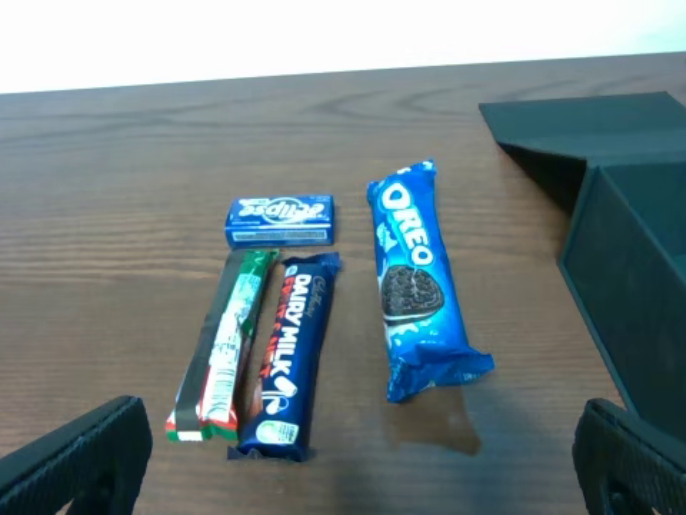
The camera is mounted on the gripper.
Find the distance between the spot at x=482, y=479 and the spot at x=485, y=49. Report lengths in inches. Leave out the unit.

20.6

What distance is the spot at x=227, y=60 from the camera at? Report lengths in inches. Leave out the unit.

23.2

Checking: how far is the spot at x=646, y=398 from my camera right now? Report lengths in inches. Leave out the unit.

8.6

